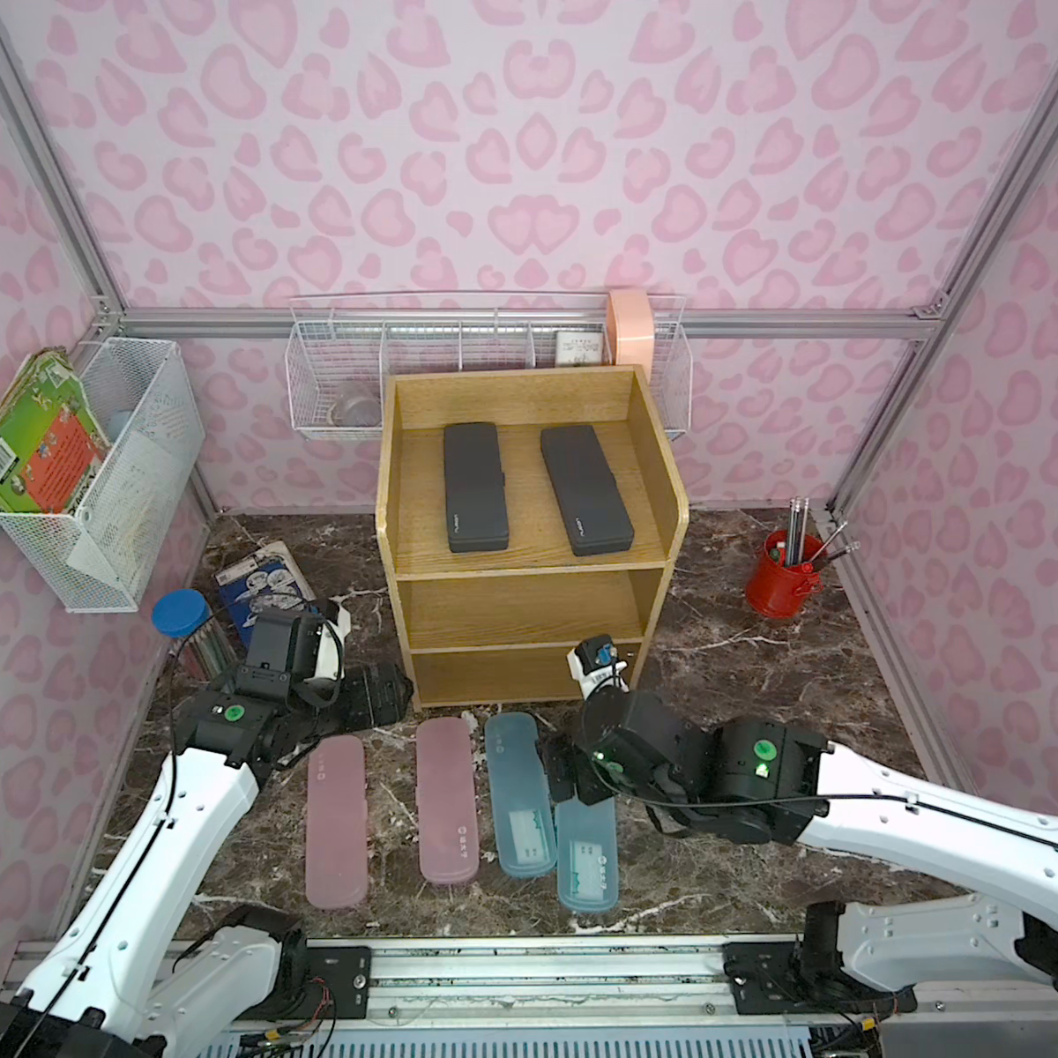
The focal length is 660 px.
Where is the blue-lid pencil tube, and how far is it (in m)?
(201, 650), 0.875 m
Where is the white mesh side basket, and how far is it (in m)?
(100, 555), 0.736 m
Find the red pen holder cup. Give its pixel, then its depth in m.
(784, 576), 1.027 m
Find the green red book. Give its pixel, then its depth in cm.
(40, 445), 73.3 cm
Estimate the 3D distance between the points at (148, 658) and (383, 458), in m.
0.63
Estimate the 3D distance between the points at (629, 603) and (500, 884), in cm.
39.3
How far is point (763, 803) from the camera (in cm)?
45.4
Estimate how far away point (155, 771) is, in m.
0.92
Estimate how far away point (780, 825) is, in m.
0.47
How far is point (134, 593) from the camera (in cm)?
82.8
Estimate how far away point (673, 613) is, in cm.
108.8
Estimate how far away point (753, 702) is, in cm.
98.2
